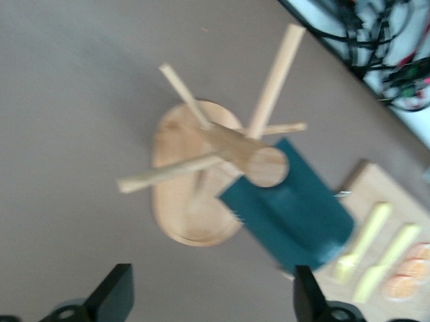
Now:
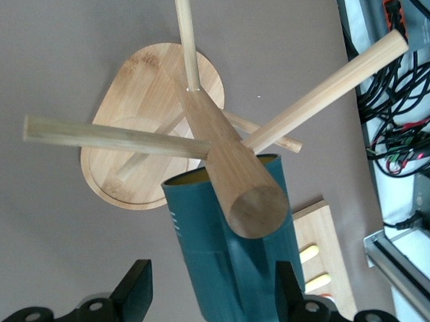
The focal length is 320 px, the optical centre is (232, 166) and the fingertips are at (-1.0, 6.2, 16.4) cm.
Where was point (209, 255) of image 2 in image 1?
[267, 225]
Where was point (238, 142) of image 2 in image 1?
[241, 138]
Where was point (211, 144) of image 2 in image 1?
[228, 148]
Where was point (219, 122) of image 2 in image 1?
[228, 134]
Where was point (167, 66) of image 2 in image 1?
[185, 122]
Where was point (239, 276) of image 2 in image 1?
[287, 222]
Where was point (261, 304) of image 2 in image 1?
[310, 233]
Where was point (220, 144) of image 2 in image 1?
[232, 145]
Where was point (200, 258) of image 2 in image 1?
[264, 231]
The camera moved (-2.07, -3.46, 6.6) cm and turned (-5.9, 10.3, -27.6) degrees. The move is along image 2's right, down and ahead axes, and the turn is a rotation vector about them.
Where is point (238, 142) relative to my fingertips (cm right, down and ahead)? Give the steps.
In image 1: (241, 138)
Lens distortion: small
With the camera's turn undone = (241, 138) rotated by (5.9, -10.3, 27.6) degrees = (205, 99)
Parallax in y = 99 - 142 = -43 px
Pixels from centre = 99 - 166 = -67 px
Depth = (focal length × move down - pixels from centre × move ahead) / parallax = (320 × (-3.46) - (-67) × 6.6) / (-43) = (-1107.2 - (-442.2)) / (-43) = -665 / (-43) = 15.5 cm
Right of the camera = (x - centre x) × depth / focal length = (238 - 232) × 15.5 / 320 = 0.3 cm
Down from the camera = (y - centre y) × depth / focal length = (142 - 166) × 15.5 / 320 = -1.2 cm
Offset = (right, down, depth) - fingertips = (0.3, -1.2, 15.5) - (-1.0, 6.2, 16.4) = (1.3, -7.4, -0.9) cm
Is that point where the fingertips would close? no
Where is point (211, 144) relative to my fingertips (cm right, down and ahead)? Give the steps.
In image 1: (228, 148)
Lens distortion: small
With the camera's turn undone = (228, 148) rotated by (5.9, -10.3, 27.6) degrees = (189, 102)
Parallax in y = 102 - 144 = -42 px
Pixels from centre = 102 - 166 = -64 px
Depth = (focal length × move down - pixels from centre × move ahead) / parallax = (320 × (-3.46) - (-64) × 6.6) / (-42) = (-1107.2 - (-422.4)) / (-42) = -684.8 / (-42) = 16.3 cm
Right of the camera = (x - centre x) × depth / focal length = (211 - 232) × 16.3 / 320 = -1.1 cm
Down from the camera = (y - centre y) × depth / focal length = (144 - 166) × 16.3 / 320 = -1.1 cm
Offset = (right, down, depth) - fingertips = (-1.1, -1.1, 16.3) - (-1.0, 6.2, 16.4) = (-0.1, -7.3, -0.1) cm
Is that point where the fingertips would close? no
